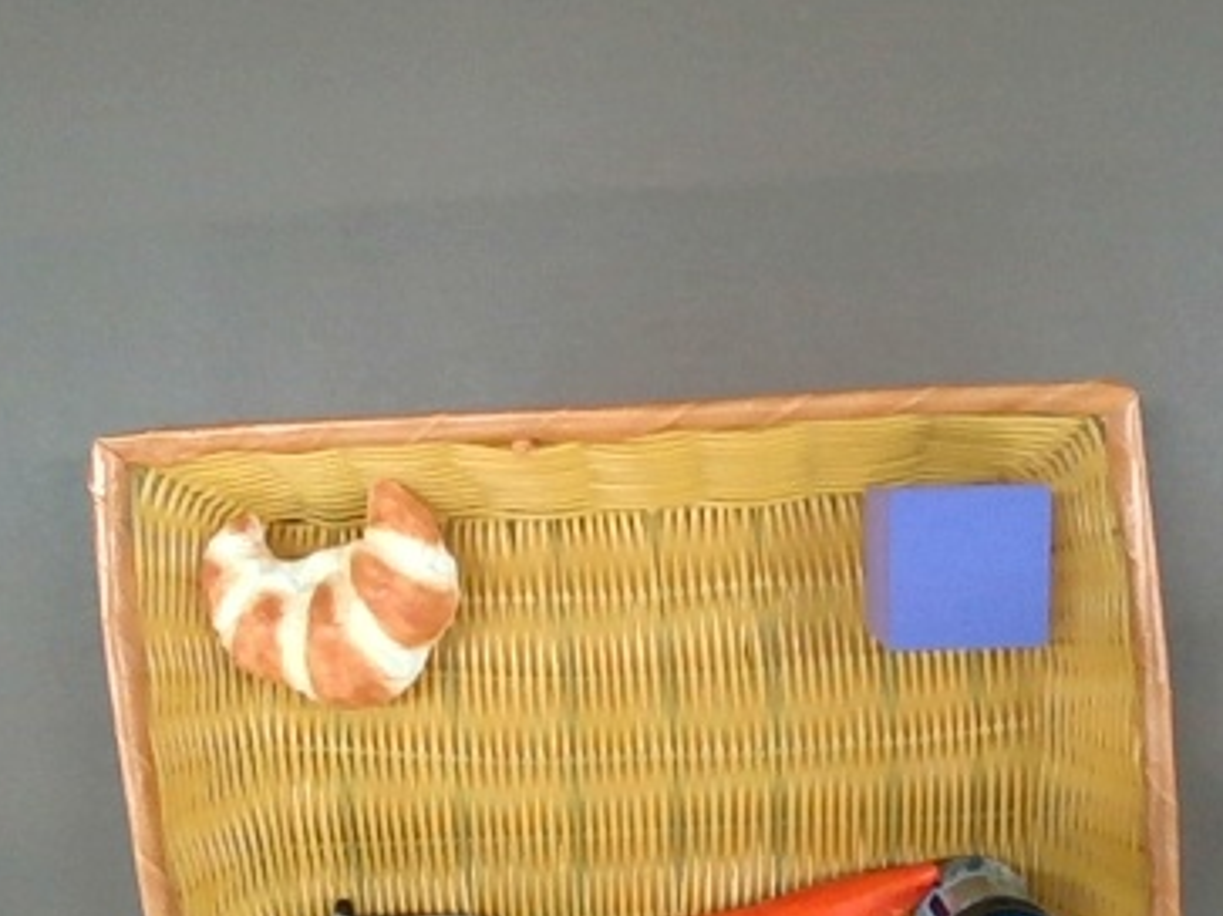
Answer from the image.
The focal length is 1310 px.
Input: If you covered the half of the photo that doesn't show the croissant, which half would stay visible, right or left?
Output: left
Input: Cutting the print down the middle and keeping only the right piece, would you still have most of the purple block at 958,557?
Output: yes
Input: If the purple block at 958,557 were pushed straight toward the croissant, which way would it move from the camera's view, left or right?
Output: left
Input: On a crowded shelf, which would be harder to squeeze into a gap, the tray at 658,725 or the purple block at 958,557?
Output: the tray
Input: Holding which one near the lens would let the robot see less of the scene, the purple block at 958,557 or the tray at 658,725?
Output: the tray
